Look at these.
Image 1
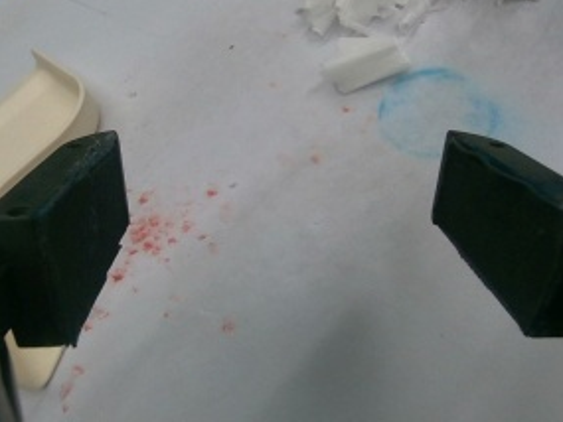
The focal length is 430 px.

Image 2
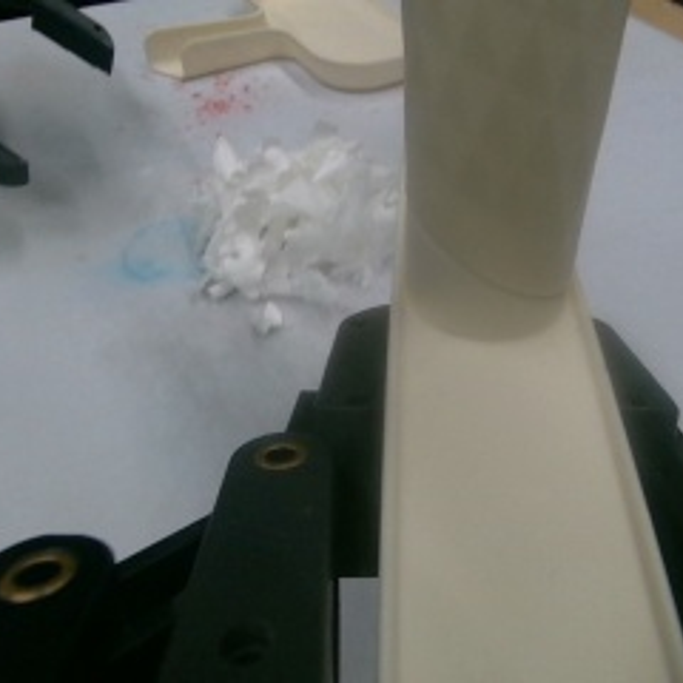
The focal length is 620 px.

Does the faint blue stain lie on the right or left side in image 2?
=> left
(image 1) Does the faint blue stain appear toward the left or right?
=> right
